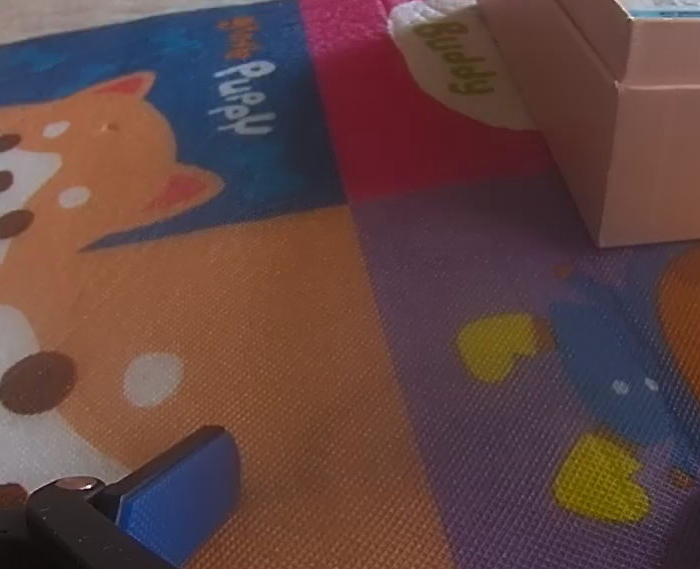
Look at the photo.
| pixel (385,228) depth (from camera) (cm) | 22.0 |
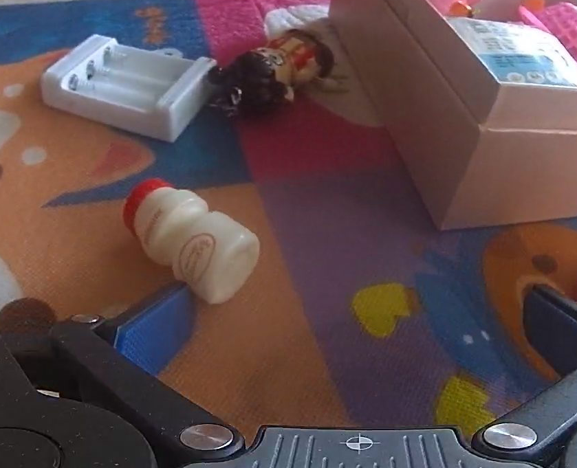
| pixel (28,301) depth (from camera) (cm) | 15.7 |
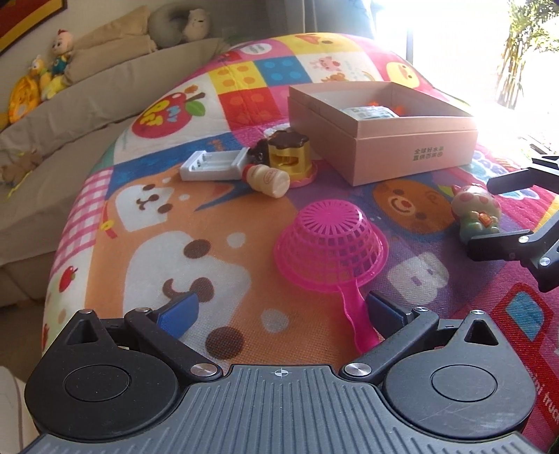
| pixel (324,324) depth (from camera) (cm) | 14.7 |
